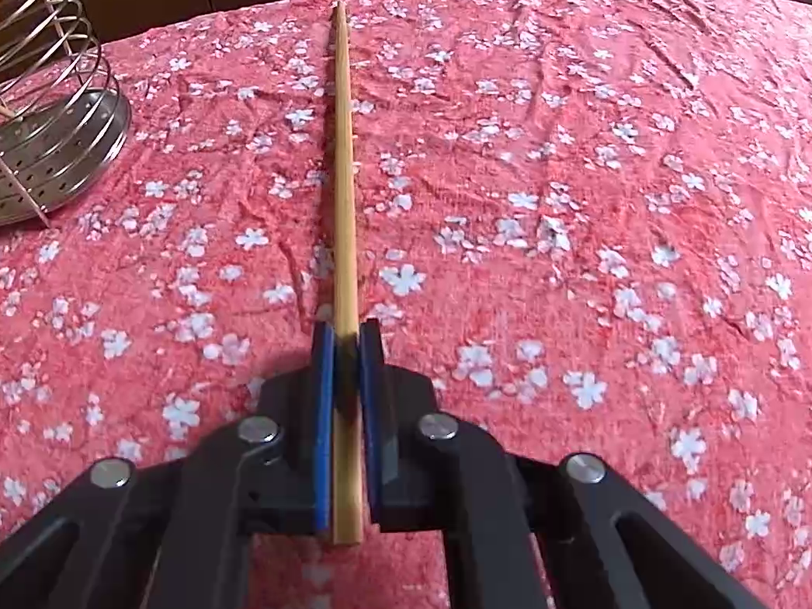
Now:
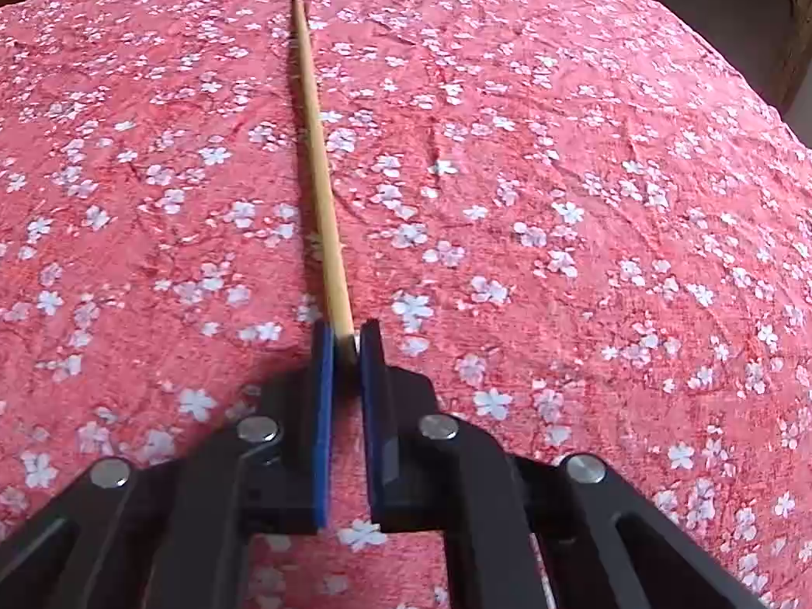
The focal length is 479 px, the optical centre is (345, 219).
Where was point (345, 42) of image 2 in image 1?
[733, 105]
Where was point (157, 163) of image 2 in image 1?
[746, 311]
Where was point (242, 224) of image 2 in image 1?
out of view
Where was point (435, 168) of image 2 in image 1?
out of view
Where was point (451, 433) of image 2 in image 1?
on the gripper
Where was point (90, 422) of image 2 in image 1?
out of view
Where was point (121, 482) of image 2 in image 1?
on the gripper
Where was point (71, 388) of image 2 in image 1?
[809, 580]
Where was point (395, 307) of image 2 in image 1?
out of view
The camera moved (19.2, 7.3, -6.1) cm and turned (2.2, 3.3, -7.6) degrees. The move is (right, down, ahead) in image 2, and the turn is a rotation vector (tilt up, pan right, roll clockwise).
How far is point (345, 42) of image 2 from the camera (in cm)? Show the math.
Same point in image 1: (733, 105)
Lens distortion: too large to triangulate
Depth ≈ 25.0 cm
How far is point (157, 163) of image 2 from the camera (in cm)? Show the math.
Same point in image 1: (746, 311)
Lens distortion: too large to triangulate
Depth ≈ 17.7 cm
